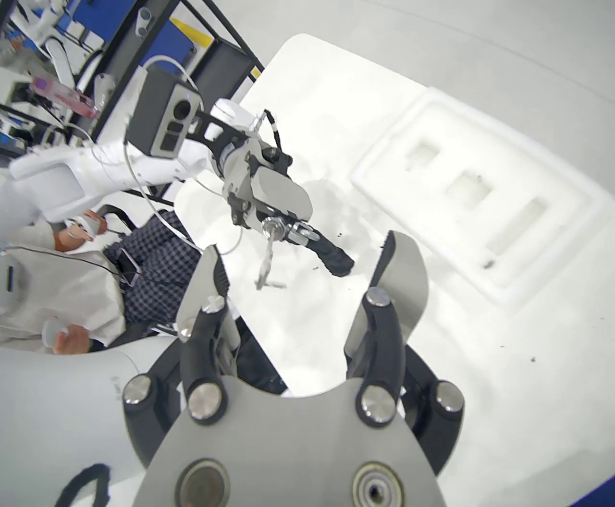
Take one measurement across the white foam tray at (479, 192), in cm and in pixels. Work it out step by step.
True size ≈ 21.3 cm
Opposite edges: (432, 250), (526, 137)
Apparent size = √((526 - 432)² + (250 - 137)²) = 147 px
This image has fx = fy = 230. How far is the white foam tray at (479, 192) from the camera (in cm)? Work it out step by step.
Distance from the camera = focal length · true size / apparent size = 230 · 21.3 / 147 = 33.3 cm
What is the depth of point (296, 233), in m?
0.18
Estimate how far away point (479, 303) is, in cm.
34.0
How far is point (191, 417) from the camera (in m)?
0.05
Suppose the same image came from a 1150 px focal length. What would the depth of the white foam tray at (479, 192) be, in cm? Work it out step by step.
Distance from the camera = focal length · true size / apparent size = 1150 · 21.3 / 147 = 166.6 cm
